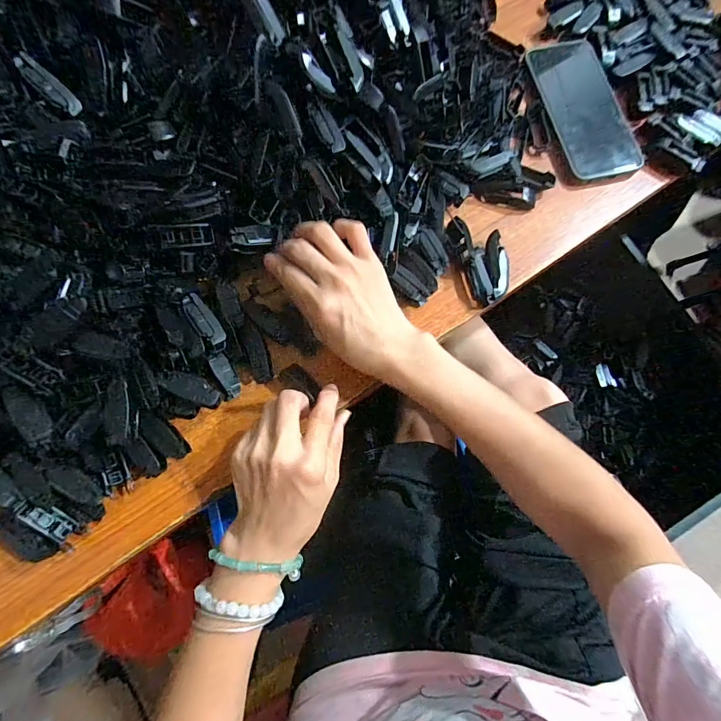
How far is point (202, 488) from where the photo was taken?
307mm

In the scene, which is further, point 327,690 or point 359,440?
point 359,440

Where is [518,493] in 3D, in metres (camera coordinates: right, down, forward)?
(0.120, 0.101, 0.293)

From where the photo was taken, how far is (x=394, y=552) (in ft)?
1.482

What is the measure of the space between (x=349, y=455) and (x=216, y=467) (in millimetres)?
228

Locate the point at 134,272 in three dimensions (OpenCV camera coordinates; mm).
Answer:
(-167, -65, 286)

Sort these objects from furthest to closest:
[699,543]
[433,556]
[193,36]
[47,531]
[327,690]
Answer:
[699,543] > [433,556] > [327,690] > [193,36] > [47,531]

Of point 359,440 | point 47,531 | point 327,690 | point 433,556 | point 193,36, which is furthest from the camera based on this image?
point 359,440

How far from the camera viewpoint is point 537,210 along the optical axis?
15.11 inches

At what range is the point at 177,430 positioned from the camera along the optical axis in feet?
1.024

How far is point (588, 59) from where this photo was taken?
0.419 meters

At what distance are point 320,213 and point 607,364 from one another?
2.163ft

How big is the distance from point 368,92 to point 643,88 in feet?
1.033

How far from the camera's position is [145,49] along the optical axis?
32.7 centimetres

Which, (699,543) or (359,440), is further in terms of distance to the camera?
(699,543)

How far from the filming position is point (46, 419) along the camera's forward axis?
0.864ft

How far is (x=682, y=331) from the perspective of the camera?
27.50 inches

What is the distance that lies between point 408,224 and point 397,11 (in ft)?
0.521

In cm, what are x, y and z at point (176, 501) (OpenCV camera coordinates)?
(-14.5, 11.1, 30.4)

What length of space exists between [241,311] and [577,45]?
1.527 feet

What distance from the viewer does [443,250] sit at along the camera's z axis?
348 millimetres

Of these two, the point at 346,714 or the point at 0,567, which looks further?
the point at 346,714

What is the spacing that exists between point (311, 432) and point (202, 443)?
103 mm
